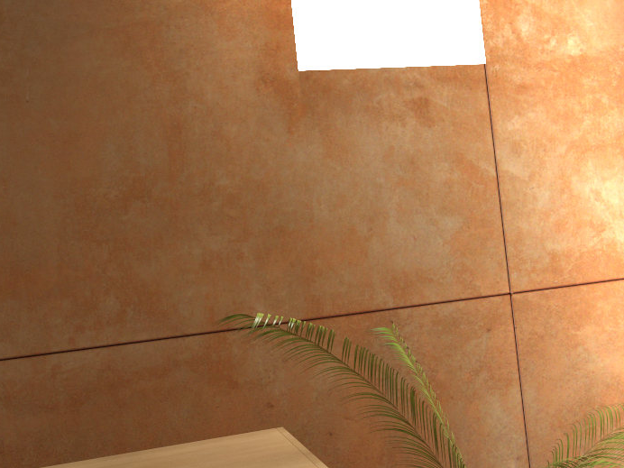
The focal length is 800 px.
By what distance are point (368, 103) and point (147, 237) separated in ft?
2.45

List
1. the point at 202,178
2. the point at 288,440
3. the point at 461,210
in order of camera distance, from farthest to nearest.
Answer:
1. the point at 461,210
2. the point at 202,178
3. the point at 288,440

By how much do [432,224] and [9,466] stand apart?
1.32 m

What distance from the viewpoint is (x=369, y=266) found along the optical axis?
2.33m

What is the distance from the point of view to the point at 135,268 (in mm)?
2171

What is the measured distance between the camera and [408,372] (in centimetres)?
234

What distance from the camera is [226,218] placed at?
7.33 ft

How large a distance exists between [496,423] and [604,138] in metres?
0.97

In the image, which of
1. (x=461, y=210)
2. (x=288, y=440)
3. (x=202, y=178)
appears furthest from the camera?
(x=461, y=210)

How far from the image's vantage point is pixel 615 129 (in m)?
2.55

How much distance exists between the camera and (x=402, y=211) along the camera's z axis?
2363mm

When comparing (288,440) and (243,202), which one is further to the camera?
(243,202)

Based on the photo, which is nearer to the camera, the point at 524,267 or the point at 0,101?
the point at 0,101

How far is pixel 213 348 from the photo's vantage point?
221 centimetres

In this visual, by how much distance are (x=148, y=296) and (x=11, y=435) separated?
48cm

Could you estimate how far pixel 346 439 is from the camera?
2287 millimetres

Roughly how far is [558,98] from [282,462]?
4.71 feet

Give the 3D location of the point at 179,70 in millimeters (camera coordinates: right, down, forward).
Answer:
(-365, -452, 2222)

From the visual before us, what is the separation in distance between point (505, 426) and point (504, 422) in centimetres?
1

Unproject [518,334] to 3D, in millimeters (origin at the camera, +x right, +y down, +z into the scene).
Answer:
(635, 307, 2435)

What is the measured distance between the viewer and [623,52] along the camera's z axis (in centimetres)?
258

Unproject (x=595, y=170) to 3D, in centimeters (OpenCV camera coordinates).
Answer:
(91, -20, 253)
